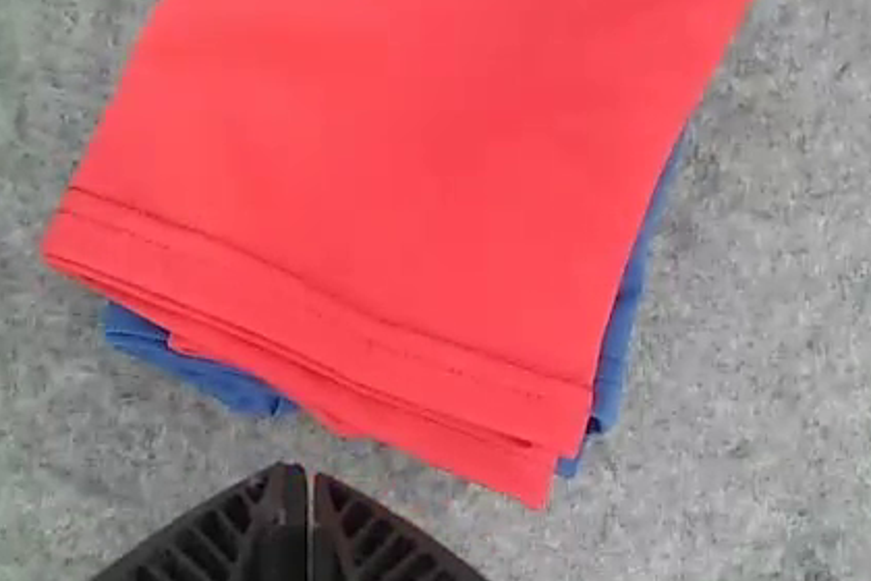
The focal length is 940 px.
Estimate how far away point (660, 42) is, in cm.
23.7
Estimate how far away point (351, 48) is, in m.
0.23
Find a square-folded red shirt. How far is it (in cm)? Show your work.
Position in the image: (422, 67)
Endpoints: (153, 13), (644, 210)
Apparent span = √((644 − 153)² + (210 − 13)²) = 529 px
True span ≈ 13.0 cm
Depth = focal length × true span / apparent span = 940 × 13.0 / 529 = 23.1 cm
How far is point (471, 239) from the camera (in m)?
0.23
